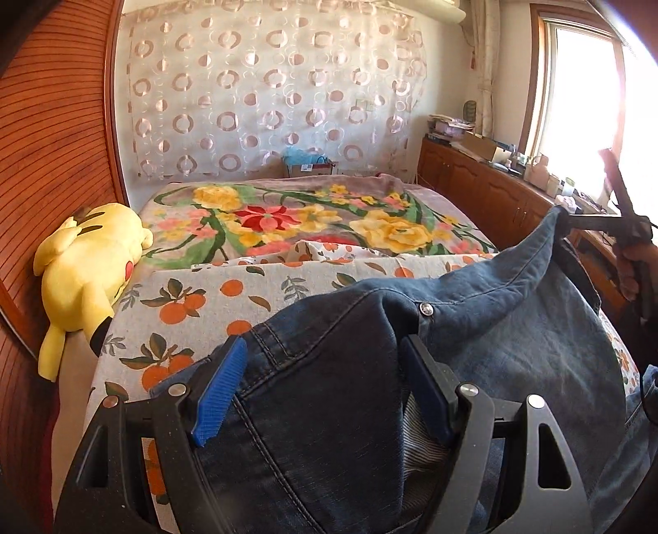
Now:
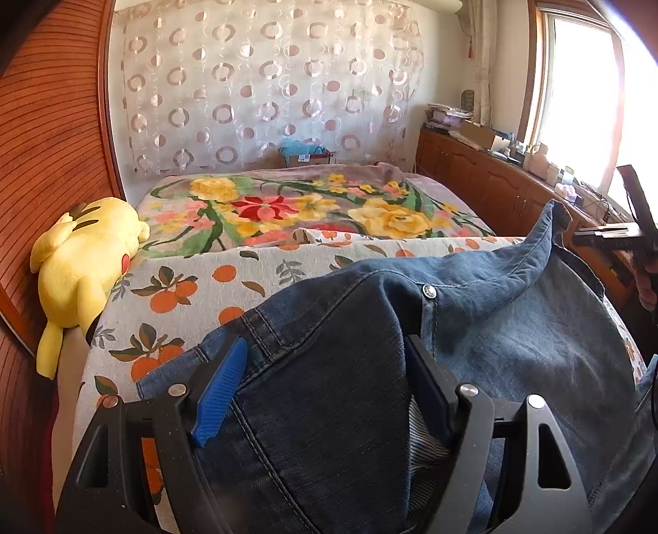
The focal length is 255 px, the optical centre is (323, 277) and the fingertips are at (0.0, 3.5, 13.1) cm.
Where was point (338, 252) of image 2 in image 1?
[340, 270]
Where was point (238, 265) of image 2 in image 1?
[244, 280]
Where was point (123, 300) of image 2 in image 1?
[133, 310]
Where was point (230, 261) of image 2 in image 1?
[236, 276]
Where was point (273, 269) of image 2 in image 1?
[278, 285]
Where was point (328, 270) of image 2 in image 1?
[331, 288]
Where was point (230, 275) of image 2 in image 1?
[237, 290]
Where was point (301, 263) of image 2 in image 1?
[304, 280]
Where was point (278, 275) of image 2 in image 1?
[283, 291]
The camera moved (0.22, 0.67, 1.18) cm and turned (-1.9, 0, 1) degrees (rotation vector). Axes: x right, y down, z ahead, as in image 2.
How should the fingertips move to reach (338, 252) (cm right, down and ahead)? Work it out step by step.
Match in image 1: (340, 270)
Lens distortion: small
Corrected for the turn = (340, 270) rotated by (1.9, 0, -1) degrees = (340, 261)
Disparity in y = 261 - 252 = 9 px, too small to triangulate
Depth by eye ≈ 23.0 cm
Right of the camera = (x - centre x) × depth / focal length = (338 - 323) × 23.0 / 255 = 1.4 cm
Down from the camera = (y - centre y) × depth / focal length = (252 - 277) × 23.0 / 255 = -2.3 cm
From the fingertips = (right, down, depth) - fingertips = (1.4, -2.3, 23.0) - (0.0, 3.5, 13.1) = (1.4, -5.8, 9.9) cm
Would closing now pinch that exact spot? no
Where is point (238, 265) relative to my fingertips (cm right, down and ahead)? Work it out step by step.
Match in image 1: (244, 280)
Lens distortion: small
Corrected for the turn = (244, 280) rotated by (1.9, 0, -1) degrees = (244, 273)
Disparity in y = 273 - 265 = 8 px, too small to triangulate
Depth by eye ≈ 21.0 cm
Right of the camera ≈ -7.3 cm
Down from the camera ≈ -1.0 cm
From the fingertips = (right, down, depth) - fingertips = (-7.3, -1.0, 21.0) - (0.0, 3.5, 13.1) = (-7.3, -4.5, 7.9) cm
Would closing now pinch that exact spot? no
